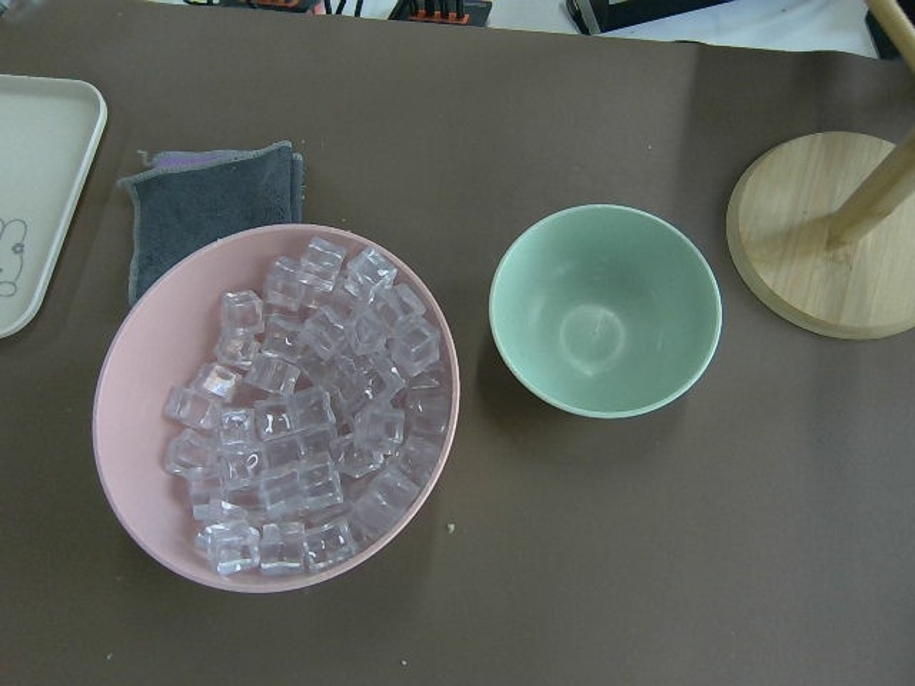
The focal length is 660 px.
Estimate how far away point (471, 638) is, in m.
0.394
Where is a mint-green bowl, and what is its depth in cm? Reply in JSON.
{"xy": [605, 300], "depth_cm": 43.6}
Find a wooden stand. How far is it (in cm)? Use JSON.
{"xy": [821, 210], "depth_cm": 44.4}
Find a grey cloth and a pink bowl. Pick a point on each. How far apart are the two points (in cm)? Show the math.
Grey cloth: at (195, 199), depth: about 49.3 cm
Pink bowl: at (166, 336), depth: about 39.3 cm
Offset in the image plane: about 10.5 cm
Depth offset = 49.3 - 39.3 = 10.0 cm
Straight-line distance = sqrt(offset in the image plane^2 + depth offset^2) = sqrt(10.5^2 + 10.0^2) = 14.5 cm
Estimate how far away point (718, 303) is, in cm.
38.3
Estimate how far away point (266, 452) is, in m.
0.393
